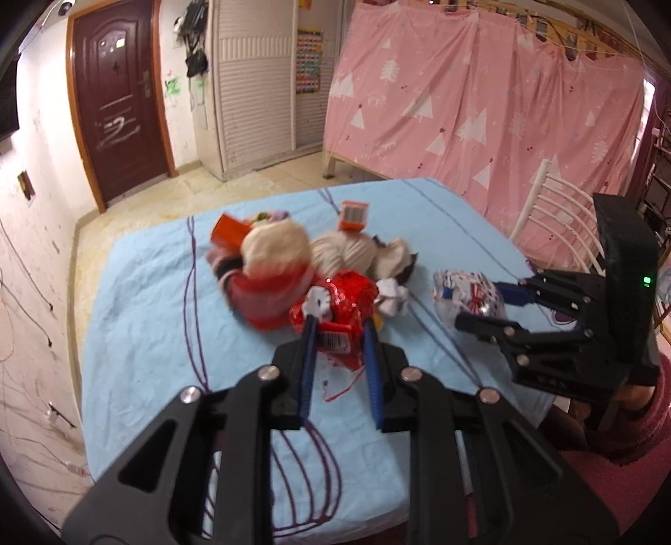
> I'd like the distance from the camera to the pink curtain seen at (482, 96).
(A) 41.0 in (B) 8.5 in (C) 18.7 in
A
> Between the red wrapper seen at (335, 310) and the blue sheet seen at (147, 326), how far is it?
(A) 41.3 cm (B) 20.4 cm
B
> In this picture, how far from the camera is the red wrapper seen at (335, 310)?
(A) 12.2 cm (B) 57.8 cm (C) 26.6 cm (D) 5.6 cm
A
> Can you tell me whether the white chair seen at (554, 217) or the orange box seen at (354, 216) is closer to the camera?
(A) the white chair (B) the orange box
B
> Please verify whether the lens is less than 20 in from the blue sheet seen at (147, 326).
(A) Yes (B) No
A
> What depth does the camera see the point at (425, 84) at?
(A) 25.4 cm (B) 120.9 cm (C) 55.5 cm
B
